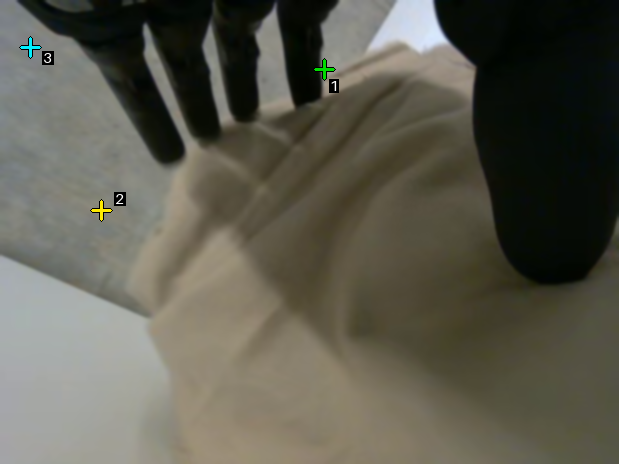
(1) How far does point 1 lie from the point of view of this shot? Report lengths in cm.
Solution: Around 54.8 cm
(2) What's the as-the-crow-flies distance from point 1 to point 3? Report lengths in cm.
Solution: Around 35.7 cm
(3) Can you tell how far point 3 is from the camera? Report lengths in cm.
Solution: Around 41.9 cm
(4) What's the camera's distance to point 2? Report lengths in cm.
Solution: Around 47.2 cm
